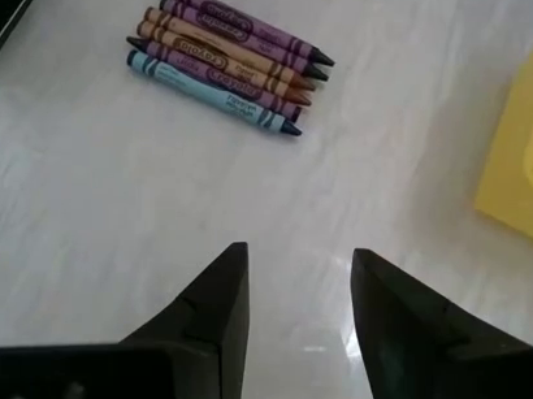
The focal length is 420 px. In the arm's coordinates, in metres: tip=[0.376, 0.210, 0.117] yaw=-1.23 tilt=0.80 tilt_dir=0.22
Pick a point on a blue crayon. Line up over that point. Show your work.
Blue crayon: at (152, 68)
Going straight down, the gripper lands at: (267, 317)
Gap right in the image: about -0.057 m
Gap up in the image: about 0.111 m
Image right, in the arm's axes = (cos(yaw), sin(yaw)) = (cos(-1.23), sin(-1.23)) = (0.334, -0.942)
Image up, in the arm's axes = (-sin(yaw), cos(yaw)) = (0.942, 0.334)
Move = gap right * image right + gap up * image up = -0.057 * (0.334, -0.942) + 0.111 * (0.942, 0.334) = (0.086, 0.091) m
New position = tip + move = (0.376, 0.210) + (0.086, 0.091) = (0.462, 0.301) m
Distance to move = sqrt(0.086^2 + 0.091^2) = 0.125 m
Already lined up (within 0.02 m)? 0.125 >= 0.02, so no
